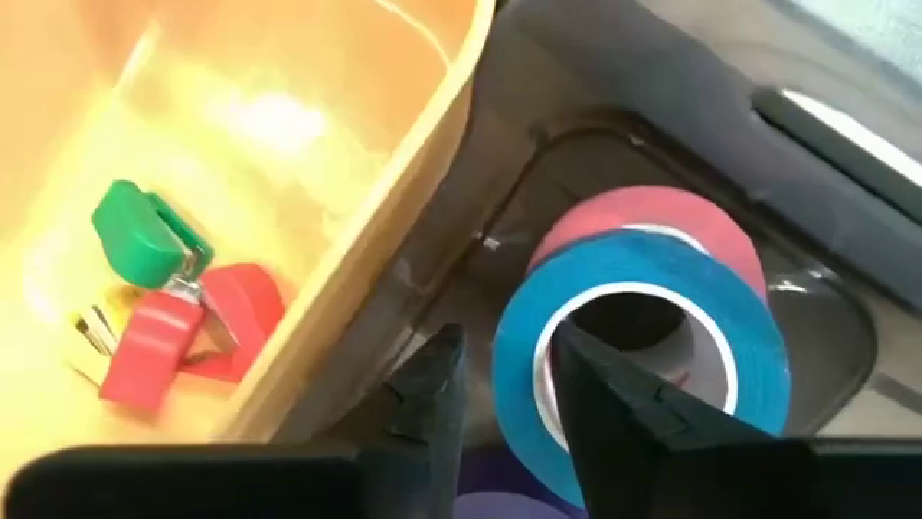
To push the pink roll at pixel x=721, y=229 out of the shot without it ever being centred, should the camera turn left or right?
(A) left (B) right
(A) left
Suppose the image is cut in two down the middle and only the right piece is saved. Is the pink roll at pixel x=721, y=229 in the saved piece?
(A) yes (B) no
(A) yes
